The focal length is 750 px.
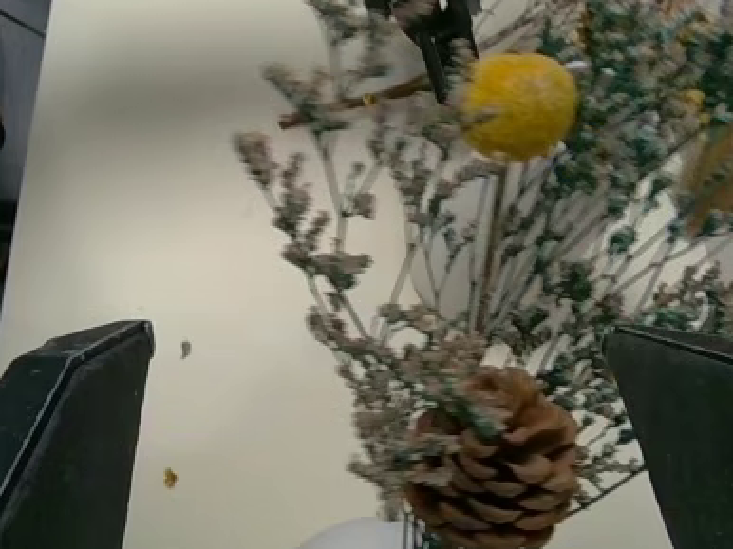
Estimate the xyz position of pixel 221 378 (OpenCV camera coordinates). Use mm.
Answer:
(-69, 49, 355)

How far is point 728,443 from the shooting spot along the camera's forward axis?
0.268 feet

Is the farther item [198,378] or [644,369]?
[198,378]

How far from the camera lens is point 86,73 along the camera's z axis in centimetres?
40.8

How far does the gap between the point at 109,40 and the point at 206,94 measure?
0.064m

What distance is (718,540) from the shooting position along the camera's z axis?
0.276ft

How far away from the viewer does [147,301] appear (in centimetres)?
36.3

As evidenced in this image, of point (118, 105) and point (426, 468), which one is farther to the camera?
point (118, 105)

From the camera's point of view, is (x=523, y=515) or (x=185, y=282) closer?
(x=523, y=515)

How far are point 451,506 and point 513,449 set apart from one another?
0.017 meters

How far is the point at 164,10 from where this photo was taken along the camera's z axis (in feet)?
1.433

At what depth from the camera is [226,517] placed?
0.328 meters

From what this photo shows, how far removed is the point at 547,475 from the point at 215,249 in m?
0.276

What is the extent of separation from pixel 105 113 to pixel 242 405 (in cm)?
17.7

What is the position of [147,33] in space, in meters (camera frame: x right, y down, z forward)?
(-0.126, -0.139, 0.427)

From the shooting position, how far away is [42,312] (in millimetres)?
348

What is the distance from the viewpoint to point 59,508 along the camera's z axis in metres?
0.069
